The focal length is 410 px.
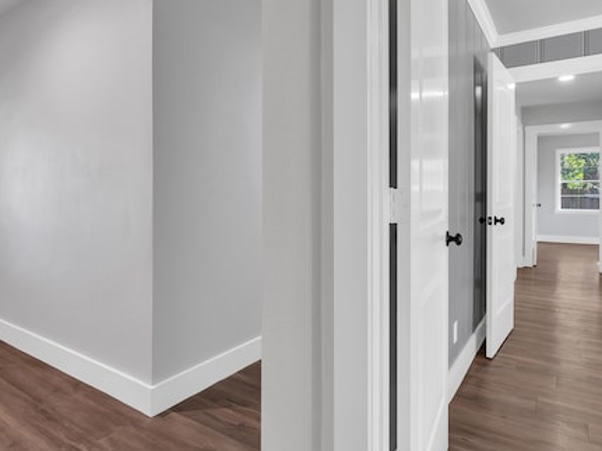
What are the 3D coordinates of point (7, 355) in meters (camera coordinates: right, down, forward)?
(-2.08, 0.92, 2.80)

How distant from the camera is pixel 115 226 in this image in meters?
2.23

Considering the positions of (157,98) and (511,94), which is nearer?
(157,98)

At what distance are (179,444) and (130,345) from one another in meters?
0.59

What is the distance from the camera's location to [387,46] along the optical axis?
1.09 m

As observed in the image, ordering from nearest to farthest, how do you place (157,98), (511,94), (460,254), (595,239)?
(157,98) < (460,254) < (511,94) < (595,239)

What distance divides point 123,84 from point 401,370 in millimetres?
1955

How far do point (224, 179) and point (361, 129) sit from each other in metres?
1.64

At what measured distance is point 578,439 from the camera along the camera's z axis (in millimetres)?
2051

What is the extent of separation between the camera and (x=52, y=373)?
2.54 meters

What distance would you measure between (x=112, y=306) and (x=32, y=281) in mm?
980

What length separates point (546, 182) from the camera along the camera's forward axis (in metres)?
9.94

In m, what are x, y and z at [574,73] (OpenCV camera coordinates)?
(2.17, -1.23, 3.37)

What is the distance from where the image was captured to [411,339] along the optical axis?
3.76ft

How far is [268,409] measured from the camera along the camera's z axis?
1133mm

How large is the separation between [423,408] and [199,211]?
1.54 m

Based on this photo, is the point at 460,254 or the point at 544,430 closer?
the point at 544,430

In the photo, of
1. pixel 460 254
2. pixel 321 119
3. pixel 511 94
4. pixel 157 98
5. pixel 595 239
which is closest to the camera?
pixel 321 119

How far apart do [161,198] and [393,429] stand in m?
1.49

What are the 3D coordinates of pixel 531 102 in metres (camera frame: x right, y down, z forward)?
(3.50, -1.90, 6.42)

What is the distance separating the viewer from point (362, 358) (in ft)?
3.46

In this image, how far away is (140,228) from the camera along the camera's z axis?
2111mm
